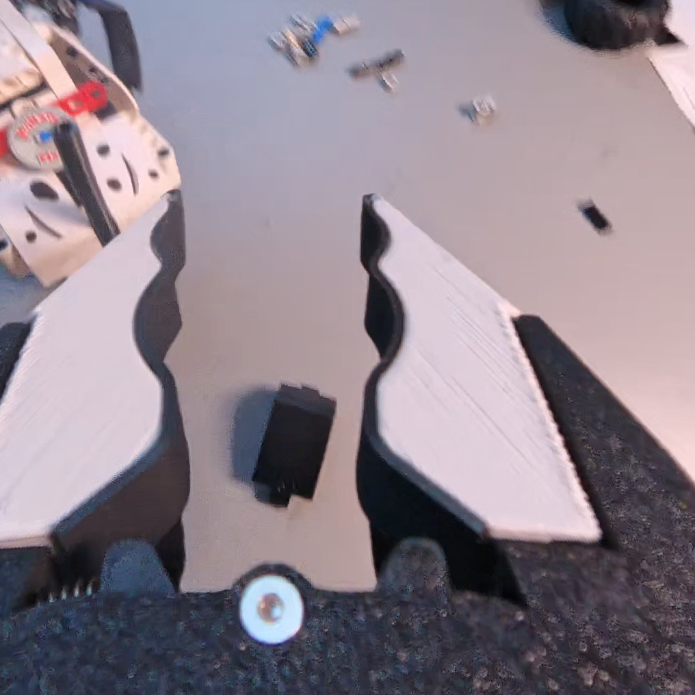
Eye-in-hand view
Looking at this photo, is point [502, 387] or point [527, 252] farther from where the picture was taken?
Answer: point [527, 252]
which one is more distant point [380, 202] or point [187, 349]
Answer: point [187, 349]
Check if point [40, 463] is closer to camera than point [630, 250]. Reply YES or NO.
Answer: YES.
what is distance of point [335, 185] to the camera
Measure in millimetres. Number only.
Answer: 273
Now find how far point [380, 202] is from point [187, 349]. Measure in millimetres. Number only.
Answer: 136
